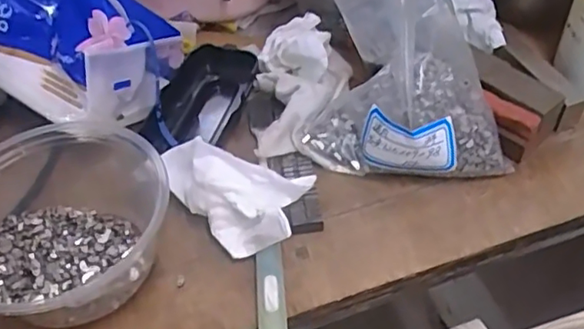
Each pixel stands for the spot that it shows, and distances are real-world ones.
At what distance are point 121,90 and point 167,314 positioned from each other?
14.1 cm

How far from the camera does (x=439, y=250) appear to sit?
1.071 feet

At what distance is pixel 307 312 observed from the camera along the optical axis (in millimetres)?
312

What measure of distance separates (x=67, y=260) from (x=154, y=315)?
0.177 ft

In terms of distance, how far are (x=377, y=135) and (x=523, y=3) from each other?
0.185 meters

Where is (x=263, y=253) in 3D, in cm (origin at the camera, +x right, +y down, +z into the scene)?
(-1.5, 4.8, 32.2)

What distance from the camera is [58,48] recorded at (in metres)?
0.365

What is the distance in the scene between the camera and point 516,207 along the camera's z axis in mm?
344

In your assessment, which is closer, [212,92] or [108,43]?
[108,43]

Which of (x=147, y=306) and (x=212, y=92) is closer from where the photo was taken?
(x=147, y=306)

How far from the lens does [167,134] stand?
1.281 ft

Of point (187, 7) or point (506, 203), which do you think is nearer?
point (506, 203)

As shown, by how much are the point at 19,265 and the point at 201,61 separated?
187 mm

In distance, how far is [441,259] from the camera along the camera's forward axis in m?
0.324

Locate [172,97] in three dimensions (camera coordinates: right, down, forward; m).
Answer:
(-0.081, -0.045, 0.401)

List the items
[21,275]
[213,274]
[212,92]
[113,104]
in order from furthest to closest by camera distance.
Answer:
[212,92] → [113,104] → [213,274] → [21,275]

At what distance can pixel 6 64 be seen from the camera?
38.0 cm

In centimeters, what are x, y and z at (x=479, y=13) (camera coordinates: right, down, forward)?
(13.0, -10.5, 41.2)

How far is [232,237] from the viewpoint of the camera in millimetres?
326

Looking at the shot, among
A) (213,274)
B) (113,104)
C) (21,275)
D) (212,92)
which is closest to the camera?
(21,275)

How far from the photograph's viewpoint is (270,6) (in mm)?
479

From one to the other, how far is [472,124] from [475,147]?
0.044 ft
